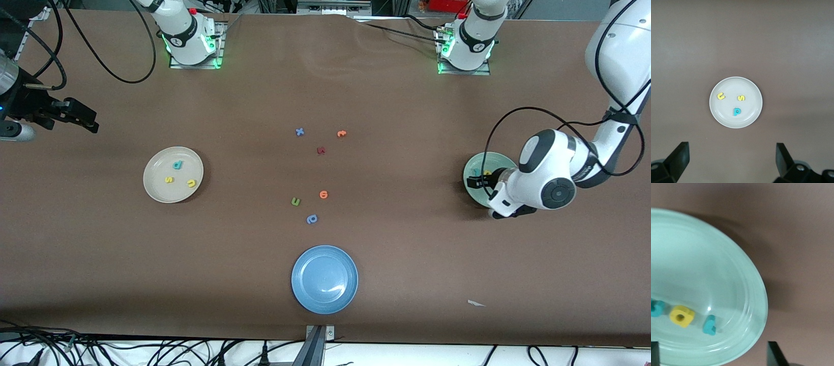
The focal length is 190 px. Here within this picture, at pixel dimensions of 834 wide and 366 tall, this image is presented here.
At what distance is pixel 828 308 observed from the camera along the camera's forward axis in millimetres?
220

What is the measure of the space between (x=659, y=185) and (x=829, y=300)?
20.1 cm

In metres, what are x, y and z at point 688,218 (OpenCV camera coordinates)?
(-0.042, -0.044, 0.146)

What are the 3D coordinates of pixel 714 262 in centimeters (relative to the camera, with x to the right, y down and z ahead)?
(-2.7, -1.2, 18.4)

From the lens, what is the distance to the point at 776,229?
17.4 cm

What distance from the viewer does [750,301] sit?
199 millimetres

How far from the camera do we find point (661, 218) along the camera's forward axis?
0.16m

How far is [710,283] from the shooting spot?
0.649 ft

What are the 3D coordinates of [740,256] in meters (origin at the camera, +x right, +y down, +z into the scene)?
(-0.002, -0.016, 0.166)

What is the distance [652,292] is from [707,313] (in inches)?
2.60

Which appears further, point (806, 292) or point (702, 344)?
point (702, 344)

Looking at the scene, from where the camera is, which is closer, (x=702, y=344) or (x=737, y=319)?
(x=737, y=319)

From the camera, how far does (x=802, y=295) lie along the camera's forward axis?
0.21m

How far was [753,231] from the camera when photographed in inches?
6.90

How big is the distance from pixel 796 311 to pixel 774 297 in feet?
0.11

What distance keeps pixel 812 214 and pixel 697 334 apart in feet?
0.60

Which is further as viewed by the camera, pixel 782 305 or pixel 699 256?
pixel 782 305

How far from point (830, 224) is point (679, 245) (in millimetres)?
136

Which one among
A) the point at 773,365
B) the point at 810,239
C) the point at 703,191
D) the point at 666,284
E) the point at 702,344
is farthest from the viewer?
the point at 702,344

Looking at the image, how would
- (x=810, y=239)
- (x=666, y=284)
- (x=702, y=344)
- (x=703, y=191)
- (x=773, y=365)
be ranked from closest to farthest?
(x=773, y=365) → (x=703, y=191) → (x=810, y=239) → (x=666, y=284) → (x=702, y=344)

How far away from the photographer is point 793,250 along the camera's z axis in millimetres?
184

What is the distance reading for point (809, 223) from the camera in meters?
0.17

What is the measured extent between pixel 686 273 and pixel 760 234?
8.4cm
